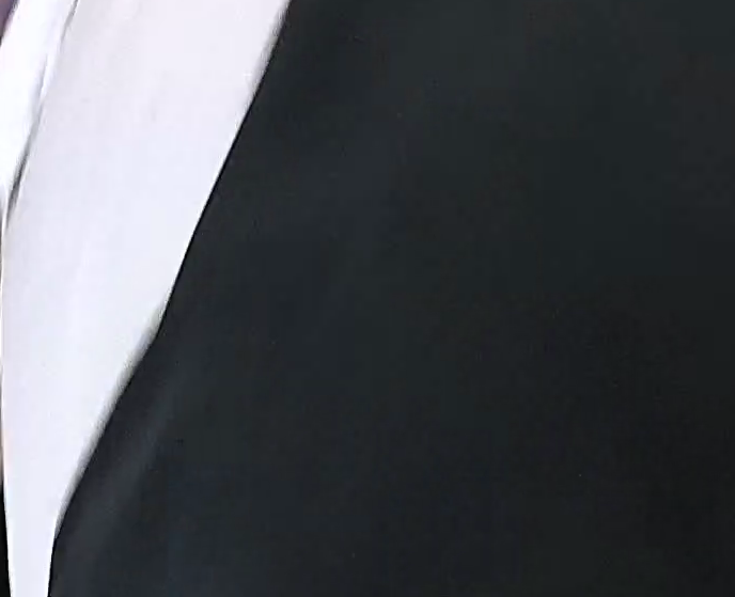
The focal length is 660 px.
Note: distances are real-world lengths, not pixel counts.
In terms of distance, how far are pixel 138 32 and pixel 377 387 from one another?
1.417 feet

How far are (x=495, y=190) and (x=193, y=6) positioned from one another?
270 millimetres

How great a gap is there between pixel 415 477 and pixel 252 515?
0.194 feet

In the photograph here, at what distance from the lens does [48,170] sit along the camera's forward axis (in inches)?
32.90

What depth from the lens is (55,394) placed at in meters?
0.454

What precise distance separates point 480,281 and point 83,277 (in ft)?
1.219

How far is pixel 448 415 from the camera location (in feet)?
0.393

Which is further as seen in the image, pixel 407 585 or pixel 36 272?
pixel 36 272

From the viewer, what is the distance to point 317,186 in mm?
170

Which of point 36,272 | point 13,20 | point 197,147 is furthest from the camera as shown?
point 13,20

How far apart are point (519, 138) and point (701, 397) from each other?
0.058 m

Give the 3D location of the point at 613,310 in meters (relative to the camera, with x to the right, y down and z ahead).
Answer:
(0.038, 0.000, 0.099)

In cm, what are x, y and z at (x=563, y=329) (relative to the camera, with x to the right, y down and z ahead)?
(3.2, 0.4, 10.6)

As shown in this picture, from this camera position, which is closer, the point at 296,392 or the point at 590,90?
the point at 590,90

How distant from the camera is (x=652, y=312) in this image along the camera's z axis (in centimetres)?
9.3

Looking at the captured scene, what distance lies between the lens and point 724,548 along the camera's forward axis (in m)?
0.076

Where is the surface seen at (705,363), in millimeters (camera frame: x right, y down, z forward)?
(48, 6, 85)

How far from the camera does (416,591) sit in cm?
11.2

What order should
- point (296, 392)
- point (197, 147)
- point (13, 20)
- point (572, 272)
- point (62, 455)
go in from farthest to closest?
point (13, 20), point (62, 455), point (197, 147), point (296, 392), point (572, 272)

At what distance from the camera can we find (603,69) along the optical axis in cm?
10.7

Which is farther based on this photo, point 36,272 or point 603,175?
point 36,272

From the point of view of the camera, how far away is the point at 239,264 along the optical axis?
198 mm

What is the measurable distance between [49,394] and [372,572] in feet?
1.426
